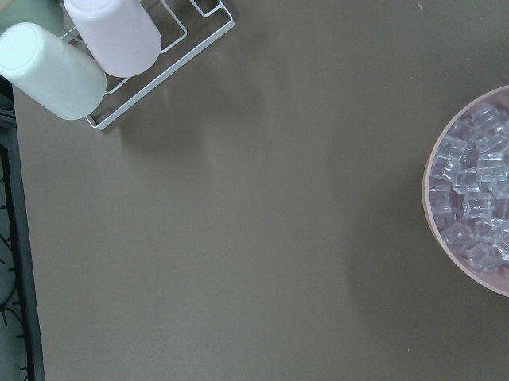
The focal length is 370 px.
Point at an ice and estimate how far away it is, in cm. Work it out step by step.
Pixel: (467, 182)
Endpoints: (466, 169), (466, 193)
Size in pixels = 193 - 169 = 24 px
True size ≈ 2.5 cm
Distance = focal length * true size / size in pixels = 370 * 2.5 / 24 = 38.5 cm
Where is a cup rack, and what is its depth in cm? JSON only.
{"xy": [189, 24], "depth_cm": 47.9}
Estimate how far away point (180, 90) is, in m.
0.480
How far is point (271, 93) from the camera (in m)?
0.463
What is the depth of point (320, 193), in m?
0.450
